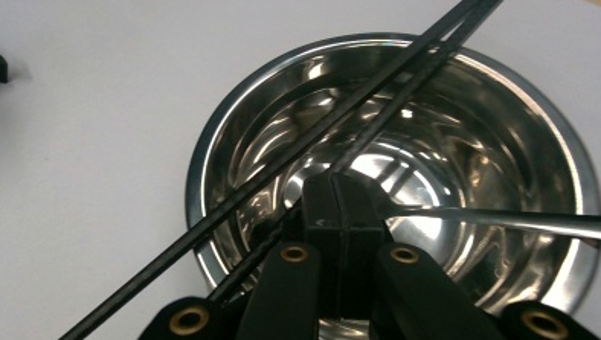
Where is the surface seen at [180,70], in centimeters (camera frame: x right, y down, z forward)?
(-8.3, -6.9, 23.0)

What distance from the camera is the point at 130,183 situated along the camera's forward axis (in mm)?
186

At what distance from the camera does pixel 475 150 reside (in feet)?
0.468

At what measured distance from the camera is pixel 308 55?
151 millimetres

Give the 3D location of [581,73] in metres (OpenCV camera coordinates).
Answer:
(0.163, -0.056, 0.193)

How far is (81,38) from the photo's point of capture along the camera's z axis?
10.37 inches

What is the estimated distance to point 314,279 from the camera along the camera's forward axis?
0.062 meters

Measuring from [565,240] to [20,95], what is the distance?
322 millimetres

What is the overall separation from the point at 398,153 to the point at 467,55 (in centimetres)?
5.1

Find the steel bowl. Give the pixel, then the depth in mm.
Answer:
(400,176), 159 mm

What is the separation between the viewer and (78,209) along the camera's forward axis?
0.593 ft

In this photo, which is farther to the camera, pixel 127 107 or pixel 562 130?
pixel 127 107

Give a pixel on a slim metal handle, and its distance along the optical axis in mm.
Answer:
(508,221), 110 mm

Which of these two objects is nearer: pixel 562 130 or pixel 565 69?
pixel 562 130

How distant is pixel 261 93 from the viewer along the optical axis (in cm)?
14.5

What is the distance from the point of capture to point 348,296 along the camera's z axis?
0.078 metres

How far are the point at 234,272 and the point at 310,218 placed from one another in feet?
0.118

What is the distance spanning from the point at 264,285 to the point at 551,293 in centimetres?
8.3

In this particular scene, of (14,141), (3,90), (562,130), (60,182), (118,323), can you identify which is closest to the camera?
(562,130)
